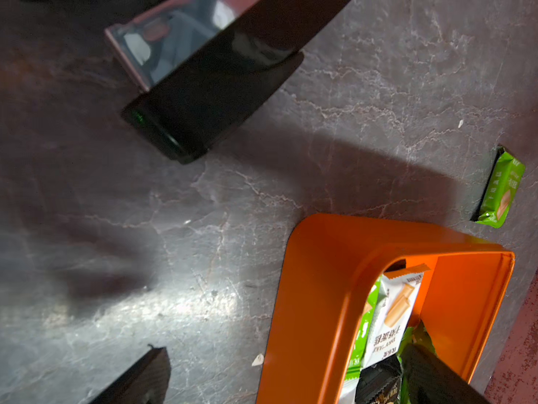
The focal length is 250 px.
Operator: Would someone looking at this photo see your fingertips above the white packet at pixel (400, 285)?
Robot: No.
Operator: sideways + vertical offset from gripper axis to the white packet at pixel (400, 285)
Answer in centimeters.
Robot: The in-plane displacement from the gripper axis to the white packet at pixel (400, 285) amounts to 7.5 cm to the right and 2.2 cm down.
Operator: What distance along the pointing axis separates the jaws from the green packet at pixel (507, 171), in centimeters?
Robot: About 18.9 cm, forward only.
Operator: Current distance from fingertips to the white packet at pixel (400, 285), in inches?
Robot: 4.0 in, roughly.
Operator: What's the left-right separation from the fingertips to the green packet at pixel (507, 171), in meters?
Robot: 0.231 m to the right to line up with the green packet at pixel (507, 171).
